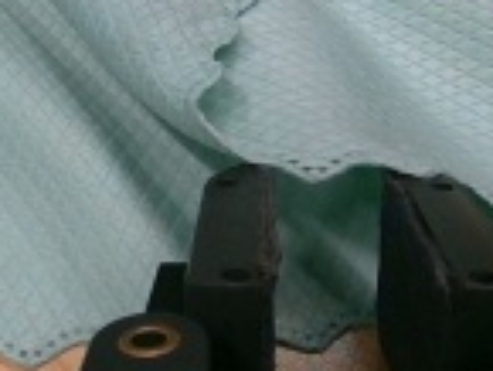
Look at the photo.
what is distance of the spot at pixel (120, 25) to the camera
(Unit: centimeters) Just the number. 12.2
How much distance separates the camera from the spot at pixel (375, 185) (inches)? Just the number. 4.1
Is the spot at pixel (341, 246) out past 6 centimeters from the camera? yes
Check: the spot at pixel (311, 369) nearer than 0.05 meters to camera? no
